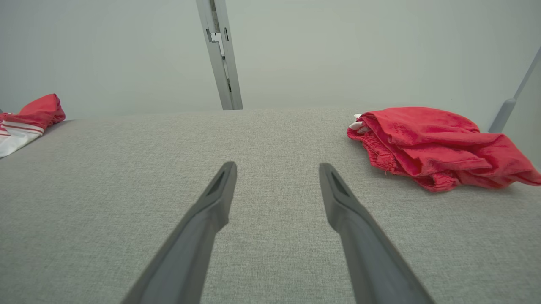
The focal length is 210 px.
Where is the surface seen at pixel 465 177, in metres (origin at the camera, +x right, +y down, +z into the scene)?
(0.207, 0.030, 0.212)

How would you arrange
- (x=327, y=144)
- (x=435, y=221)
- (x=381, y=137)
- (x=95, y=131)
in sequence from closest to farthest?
(x=435, y=221) → (x=381, y=137) → (x=327, y=144) → (x=95, y=131)

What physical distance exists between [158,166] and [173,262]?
261 millimetres

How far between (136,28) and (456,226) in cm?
86.4

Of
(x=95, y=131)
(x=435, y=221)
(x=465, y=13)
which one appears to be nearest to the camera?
(x=435, y=221)

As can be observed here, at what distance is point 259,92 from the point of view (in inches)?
28.87

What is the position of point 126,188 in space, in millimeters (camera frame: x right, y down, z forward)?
(-179, 48, 258)

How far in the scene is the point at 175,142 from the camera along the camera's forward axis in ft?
1.108

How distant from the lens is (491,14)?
0.552 meters

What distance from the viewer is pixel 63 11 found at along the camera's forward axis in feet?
2.001

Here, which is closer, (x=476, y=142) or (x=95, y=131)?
(x=476, y=142)

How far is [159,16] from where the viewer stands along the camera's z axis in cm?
61.2

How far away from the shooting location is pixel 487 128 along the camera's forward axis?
0.753m

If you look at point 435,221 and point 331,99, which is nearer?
point 435,221

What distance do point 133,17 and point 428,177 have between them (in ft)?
2.714

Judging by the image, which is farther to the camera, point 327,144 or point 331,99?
point 331,99

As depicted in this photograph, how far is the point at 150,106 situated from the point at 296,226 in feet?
2.589

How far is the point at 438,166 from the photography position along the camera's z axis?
0.206 meters

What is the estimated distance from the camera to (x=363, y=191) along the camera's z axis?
0.742ft

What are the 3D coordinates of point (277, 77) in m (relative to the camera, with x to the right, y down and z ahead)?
(0.026, -0.242, 0.700)

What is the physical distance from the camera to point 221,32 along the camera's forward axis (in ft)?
2.073

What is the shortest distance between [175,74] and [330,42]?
20.38 inches
